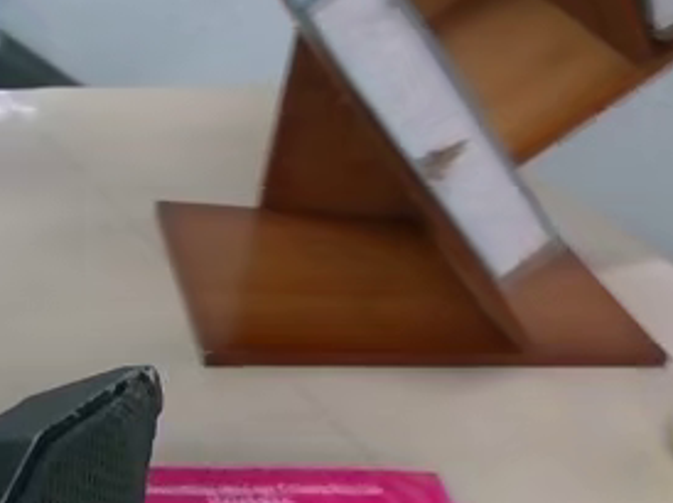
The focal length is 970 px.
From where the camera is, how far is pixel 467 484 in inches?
17.35

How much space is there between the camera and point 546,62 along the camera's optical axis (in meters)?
0.512

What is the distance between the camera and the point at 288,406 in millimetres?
461

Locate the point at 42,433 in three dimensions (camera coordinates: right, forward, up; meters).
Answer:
(-0.024, 0.079, -0.015)

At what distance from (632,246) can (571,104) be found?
0.979 feet

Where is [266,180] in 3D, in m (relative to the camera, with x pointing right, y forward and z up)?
(-0.042, 0.609, 0.043)

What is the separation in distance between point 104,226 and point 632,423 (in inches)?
12.63

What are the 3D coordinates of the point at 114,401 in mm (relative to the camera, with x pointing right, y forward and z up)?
(-21, 94, -15)

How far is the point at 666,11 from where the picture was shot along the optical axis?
18.25 inches

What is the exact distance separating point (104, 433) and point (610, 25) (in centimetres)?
44.3

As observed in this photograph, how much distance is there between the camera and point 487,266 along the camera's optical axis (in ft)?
1.384

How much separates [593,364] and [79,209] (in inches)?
12.46

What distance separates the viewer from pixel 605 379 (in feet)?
1.805

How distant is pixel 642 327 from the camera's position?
62.3 centimetres

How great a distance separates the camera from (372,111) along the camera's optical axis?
377 millimetres

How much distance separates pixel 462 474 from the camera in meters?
0.446
